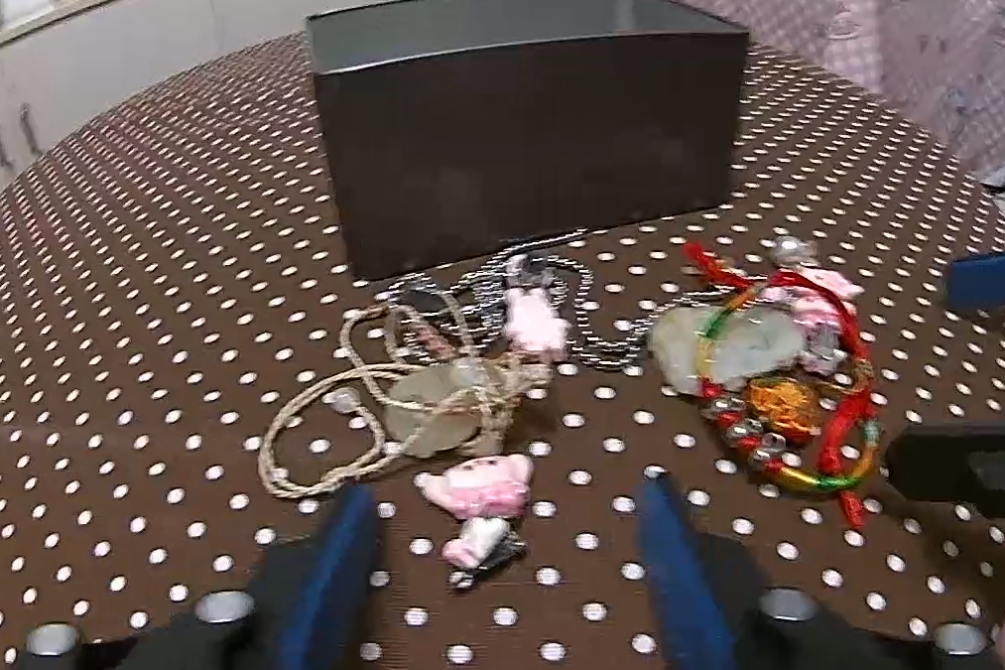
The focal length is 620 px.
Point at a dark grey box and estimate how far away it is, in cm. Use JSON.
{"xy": [483, 122], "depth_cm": 16.5}
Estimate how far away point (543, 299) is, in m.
0.166
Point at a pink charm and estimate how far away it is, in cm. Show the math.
Pixel: (489, 485)
Opposite edges: (421, 490), (528, 485)
Size in the image = √((528 − 421)² + (490 − 485)²) = 107 px
True size ≈ 2.3 cm
Distance from the camera = focal length × true size ÷ size in the image = 620 × 2.3 ÷ 107 = 13.3 cm
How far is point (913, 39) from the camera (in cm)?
71.0
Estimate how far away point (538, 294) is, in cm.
16.7
